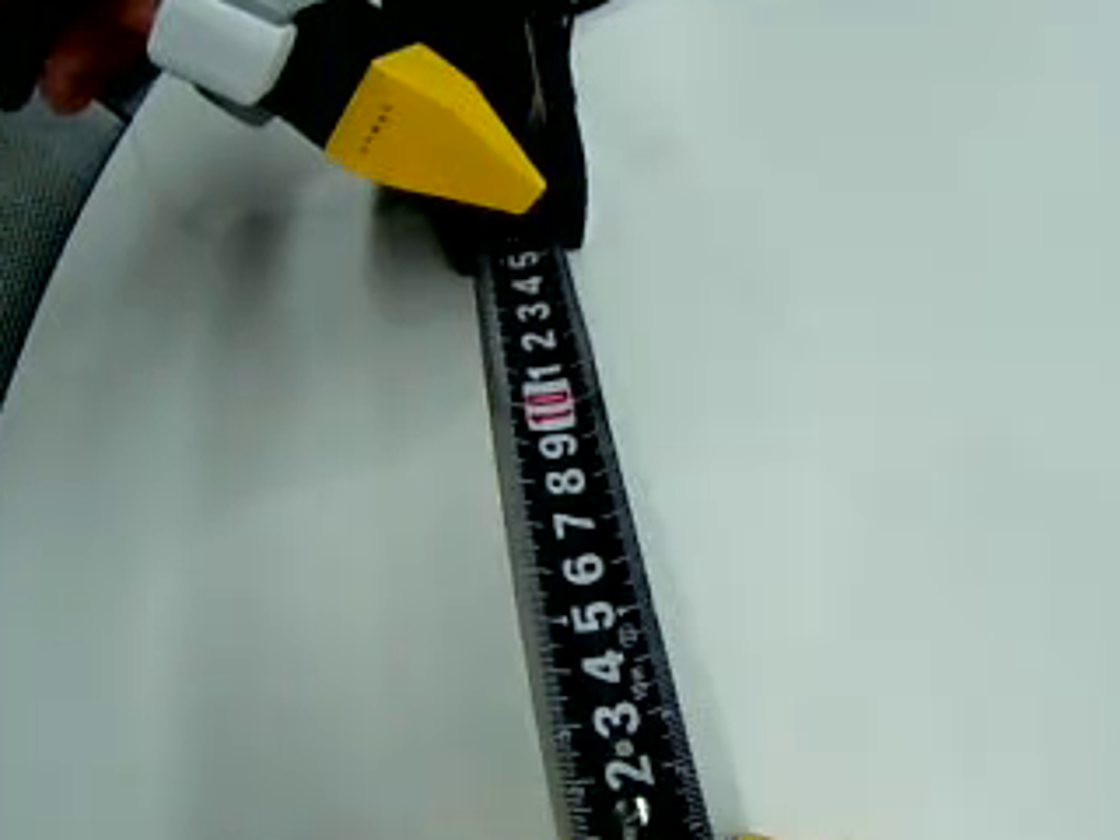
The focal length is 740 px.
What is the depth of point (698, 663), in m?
0.14
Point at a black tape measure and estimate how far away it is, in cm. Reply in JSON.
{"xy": [617, 736], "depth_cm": 12.0}
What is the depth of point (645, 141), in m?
0.22
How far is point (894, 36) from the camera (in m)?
0.25
